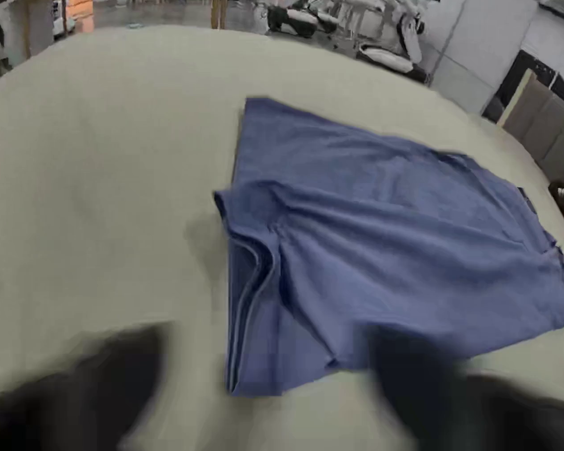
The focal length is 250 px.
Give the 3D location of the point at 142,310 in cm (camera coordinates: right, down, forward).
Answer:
(-9.1, 5.7, 14.3)

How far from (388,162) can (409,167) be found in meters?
0.04

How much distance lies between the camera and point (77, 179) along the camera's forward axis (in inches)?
7.50

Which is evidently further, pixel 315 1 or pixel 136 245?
pixel 315 1

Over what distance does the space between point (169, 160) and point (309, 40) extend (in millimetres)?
3612

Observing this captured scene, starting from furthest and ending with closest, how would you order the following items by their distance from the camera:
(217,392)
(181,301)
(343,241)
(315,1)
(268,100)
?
(315,1)
(268,100)
(343,241)
(181,301)
(217,392)

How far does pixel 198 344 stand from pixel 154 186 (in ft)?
0.47

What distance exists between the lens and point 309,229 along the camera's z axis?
0.21 m

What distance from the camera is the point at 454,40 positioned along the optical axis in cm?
203.5

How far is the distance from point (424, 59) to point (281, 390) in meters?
3.94

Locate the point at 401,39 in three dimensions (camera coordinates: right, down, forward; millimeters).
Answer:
(1187, -1767, 1824)

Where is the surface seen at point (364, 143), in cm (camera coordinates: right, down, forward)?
(10.9, -10.5, 30.7)

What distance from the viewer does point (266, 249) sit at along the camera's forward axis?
0.18 meters

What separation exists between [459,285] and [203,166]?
270 mm

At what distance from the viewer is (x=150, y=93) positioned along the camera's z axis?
0.32m

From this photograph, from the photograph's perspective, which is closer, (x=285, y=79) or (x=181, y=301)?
(x=181, y=301)

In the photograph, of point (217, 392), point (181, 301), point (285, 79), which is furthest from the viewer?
point (285, 79)

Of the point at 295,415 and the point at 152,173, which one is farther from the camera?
the point at 152,173

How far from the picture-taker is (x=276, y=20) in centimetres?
259.7

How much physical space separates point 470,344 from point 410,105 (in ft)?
1.95

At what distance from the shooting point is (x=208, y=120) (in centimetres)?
29.2

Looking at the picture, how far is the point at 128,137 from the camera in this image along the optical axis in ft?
0.80

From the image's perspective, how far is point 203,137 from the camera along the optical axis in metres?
0.27
